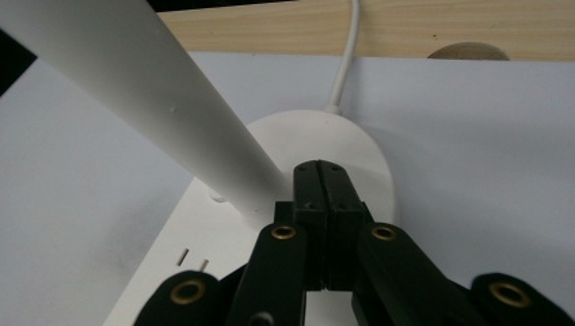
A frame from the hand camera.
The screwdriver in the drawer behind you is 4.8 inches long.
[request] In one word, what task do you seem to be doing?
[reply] Pressing
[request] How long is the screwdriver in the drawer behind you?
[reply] The screwdriver is 4.8 inches long.
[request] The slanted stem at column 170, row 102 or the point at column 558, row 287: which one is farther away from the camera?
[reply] The point at column 558, row 287
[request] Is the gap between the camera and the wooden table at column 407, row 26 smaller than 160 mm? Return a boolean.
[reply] False
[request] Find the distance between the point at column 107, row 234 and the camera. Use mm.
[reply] Approx. 198 mm
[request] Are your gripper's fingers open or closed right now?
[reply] My gripper's fingers are closed.
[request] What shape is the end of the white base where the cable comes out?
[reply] Rounded, like a circle
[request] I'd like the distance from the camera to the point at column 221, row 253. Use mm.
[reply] Approx. 122 mm
